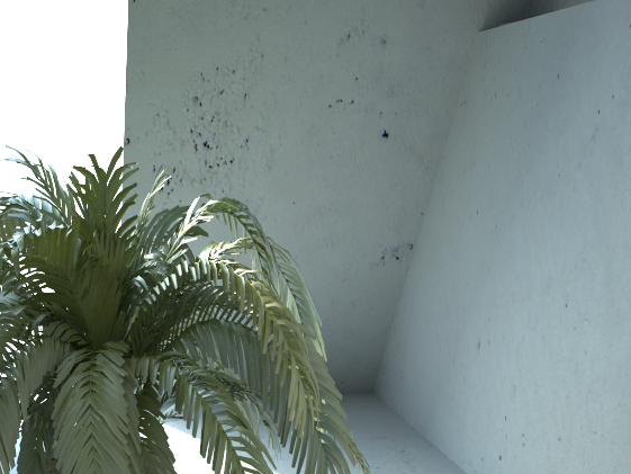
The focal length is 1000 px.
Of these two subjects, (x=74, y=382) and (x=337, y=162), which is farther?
(x=337, y=162)

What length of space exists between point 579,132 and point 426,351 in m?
1.15

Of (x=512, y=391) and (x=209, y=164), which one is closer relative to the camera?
(x=512, y=391)

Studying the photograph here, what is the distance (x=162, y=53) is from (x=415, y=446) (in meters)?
1.39

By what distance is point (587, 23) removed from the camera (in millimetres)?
2123

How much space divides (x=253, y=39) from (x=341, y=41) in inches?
9.2

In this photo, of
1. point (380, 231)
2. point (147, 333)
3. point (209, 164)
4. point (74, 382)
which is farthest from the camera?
point (380, 231)

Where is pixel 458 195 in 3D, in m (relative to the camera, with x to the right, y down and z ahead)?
(0.41, -0.12, 2.86)

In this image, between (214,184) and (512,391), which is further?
(214,184)

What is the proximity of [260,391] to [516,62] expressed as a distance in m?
1.16

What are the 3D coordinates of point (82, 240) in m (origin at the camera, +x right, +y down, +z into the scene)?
(-0.43, 0.01, 1.88)

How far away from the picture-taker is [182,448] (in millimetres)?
2978

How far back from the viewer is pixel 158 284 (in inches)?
73.0

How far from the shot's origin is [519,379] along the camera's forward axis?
8.05ft

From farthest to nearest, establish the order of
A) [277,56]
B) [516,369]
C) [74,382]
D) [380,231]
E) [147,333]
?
[380,231], [277,56], [516,369], [147,333], [74,382]

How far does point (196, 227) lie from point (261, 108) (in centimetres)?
77

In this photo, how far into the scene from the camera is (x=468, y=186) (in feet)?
9.13

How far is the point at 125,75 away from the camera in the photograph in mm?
2647

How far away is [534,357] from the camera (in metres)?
2.37

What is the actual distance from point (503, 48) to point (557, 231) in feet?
1.84

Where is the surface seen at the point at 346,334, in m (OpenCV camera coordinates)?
(0.11, 0.34, 3.47)

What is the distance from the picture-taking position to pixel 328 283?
328cm

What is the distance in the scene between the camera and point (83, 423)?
1672 mm
